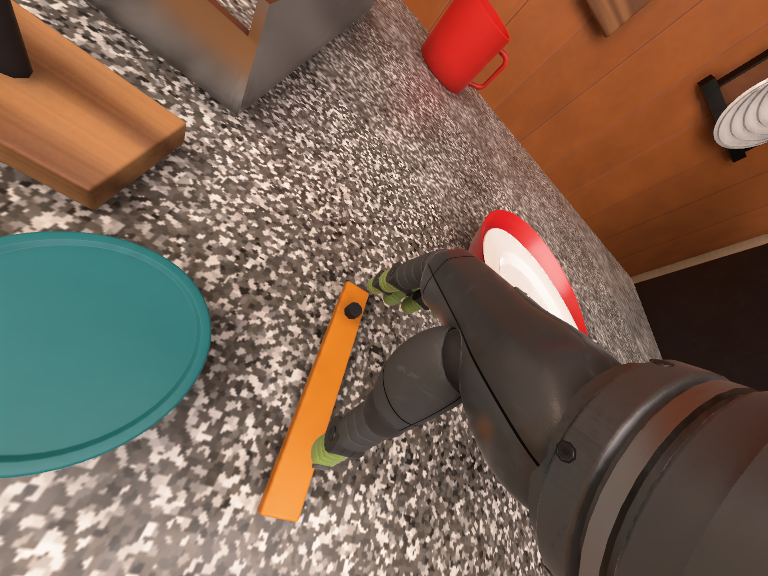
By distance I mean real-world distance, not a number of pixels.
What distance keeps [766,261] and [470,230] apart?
128.4cm

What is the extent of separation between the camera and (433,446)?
27.0 cm

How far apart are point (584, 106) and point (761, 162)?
0.855 metres

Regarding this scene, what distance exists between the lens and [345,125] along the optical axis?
1.226ft

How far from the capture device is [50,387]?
115 millimetres

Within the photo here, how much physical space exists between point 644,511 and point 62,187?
0.276 meters

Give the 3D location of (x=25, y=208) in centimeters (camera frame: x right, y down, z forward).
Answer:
(-20.3, -4.5, 16.0)

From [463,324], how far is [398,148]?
40.8 centimetres

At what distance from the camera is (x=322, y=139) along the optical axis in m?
0.335

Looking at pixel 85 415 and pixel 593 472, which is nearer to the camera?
pixel 593 472

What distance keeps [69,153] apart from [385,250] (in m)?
0.251

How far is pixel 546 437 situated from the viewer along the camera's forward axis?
63 millimetres

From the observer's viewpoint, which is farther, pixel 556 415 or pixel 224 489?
pixel 224 489

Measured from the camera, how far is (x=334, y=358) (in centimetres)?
23.1

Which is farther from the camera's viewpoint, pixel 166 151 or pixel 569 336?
pixel 166 151

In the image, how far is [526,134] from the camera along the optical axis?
1414mm

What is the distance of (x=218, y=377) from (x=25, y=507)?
3.44 inches

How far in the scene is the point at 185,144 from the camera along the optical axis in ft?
0.757

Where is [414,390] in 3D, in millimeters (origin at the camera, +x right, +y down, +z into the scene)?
(11, 36, 99)

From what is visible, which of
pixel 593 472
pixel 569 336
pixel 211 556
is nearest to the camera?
pixel 593 472

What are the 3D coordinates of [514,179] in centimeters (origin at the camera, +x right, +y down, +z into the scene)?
(34.0, -28.3, 73.6)

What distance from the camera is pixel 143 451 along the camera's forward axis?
0.153m

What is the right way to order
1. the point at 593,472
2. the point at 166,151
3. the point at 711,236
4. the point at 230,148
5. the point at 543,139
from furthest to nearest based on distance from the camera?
the point at 711,236 > the point at 543,139 > the point at 230,148 > the point at 166,151 > the point at 593,472
